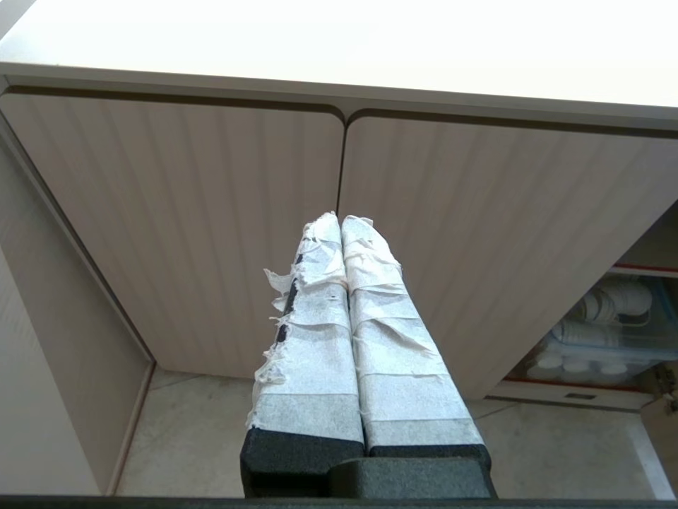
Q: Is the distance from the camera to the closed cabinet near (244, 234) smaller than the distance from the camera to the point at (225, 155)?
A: no
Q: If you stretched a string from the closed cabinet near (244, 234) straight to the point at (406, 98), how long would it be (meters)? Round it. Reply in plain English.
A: The estimated distance from the point at (406, 98) to the closed cabinet near (244, 234) is 0.33 meters.
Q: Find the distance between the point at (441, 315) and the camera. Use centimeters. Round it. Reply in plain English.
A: The point at (441, 315) is at a depth of 88 centimeters.
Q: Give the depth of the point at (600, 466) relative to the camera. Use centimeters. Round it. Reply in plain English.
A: The camera sees the point at (600, 466) at a depth of 122 centimeters.
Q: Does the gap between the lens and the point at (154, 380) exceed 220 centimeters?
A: no
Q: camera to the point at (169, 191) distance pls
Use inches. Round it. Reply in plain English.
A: The point at (169, 191) lies at roughly 25 inches from the camera.
